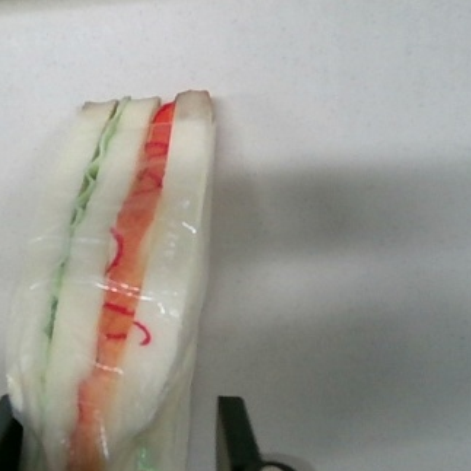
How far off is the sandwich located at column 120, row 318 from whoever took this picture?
5.3 inches from the camera.
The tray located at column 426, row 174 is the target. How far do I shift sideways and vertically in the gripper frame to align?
Move the gripper 4.1 inches right and 2.7 inches up.
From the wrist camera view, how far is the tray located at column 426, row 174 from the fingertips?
Around 5.2 inches, I'd say.
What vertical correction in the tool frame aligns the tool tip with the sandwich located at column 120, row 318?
Jog 1.5 inches up.
